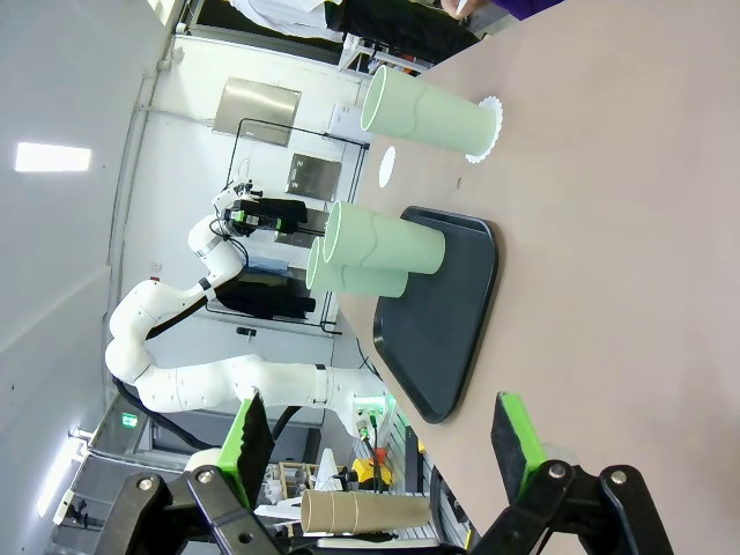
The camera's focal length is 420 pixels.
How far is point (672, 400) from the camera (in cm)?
22.2
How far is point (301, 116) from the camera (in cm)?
400.0
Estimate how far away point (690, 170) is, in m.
0.227
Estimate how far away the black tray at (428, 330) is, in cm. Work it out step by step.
Real span ≈ 26.4 cm
Edges: (408, 396), (457, 215)
Span in the image = sqrt((457 - 408)^2 + (396 - 215)^2) = 188 px
Depth = focal length * real span / span in the image = 420 * 26.4 / 188 = 59.0 cm
